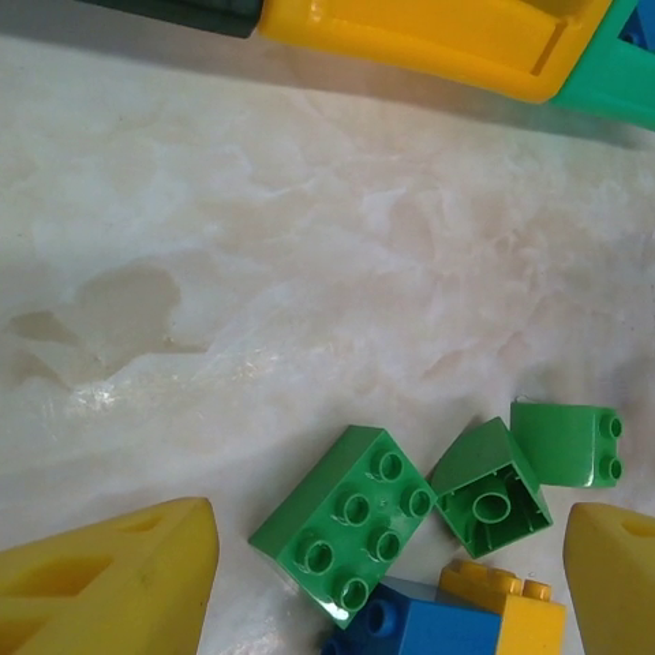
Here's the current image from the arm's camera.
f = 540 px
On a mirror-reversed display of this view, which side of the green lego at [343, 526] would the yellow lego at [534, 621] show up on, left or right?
left
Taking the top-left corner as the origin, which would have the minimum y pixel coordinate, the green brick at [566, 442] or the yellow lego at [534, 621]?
the green brick
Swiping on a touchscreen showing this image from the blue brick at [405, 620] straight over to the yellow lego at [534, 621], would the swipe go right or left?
right
